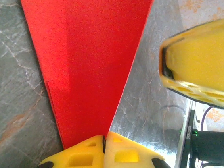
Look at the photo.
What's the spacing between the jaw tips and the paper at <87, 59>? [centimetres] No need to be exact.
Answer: 5
